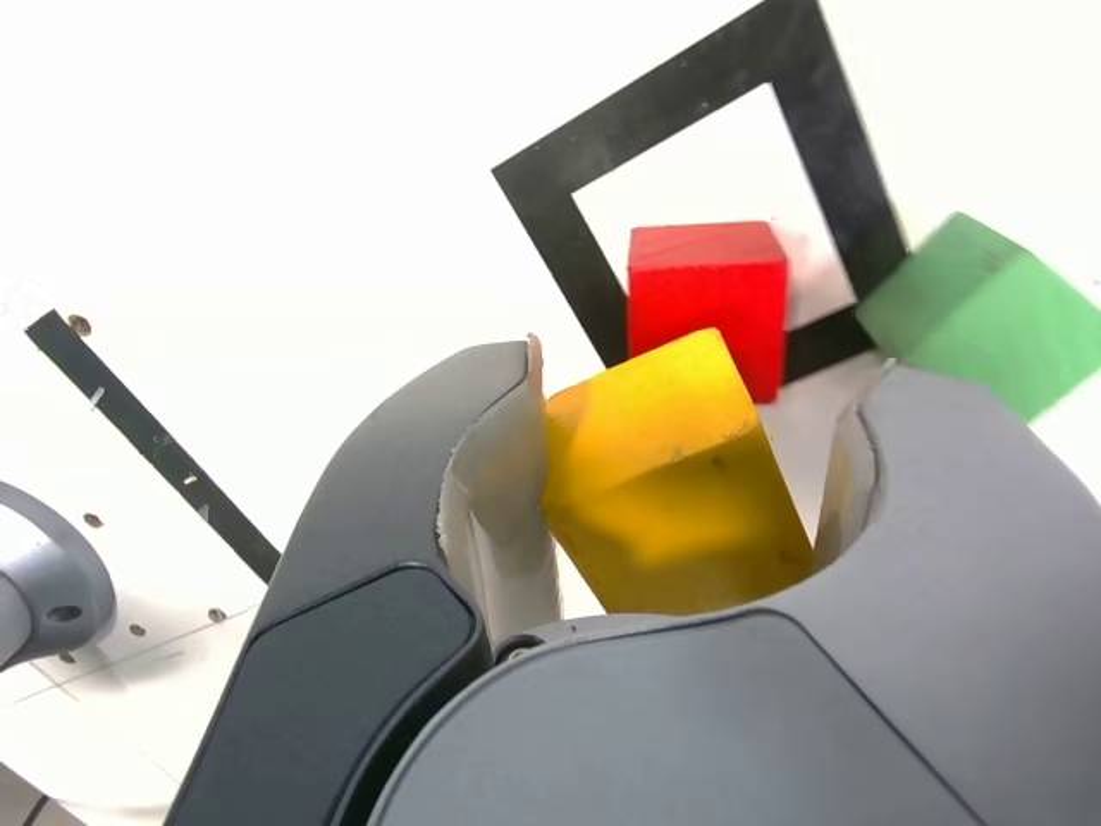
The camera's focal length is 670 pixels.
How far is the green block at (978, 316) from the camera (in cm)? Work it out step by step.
True size ≈ 5.4 cm
Endpoints: (900, 267), (1083, 381)
Apparent size = sqrt((1083 - 900)^2 + (381 - 267)^2) = 216 px
Distance = focal length * true size / apparent size = 670 * 5.4 / 216 = 16.8 cm
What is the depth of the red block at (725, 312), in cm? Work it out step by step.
True size ≈ 4.0 cm
Endpoints: (628, 312), (787, 312)
Apparent size = 787 - 628 = 159 px
Distance = focal length * true size / apparent size = 670 * 4.0 / 159 = 16.9 cm
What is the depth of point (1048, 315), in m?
0.16
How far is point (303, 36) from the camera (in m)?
0.19
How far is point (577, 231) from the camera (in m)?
0.21
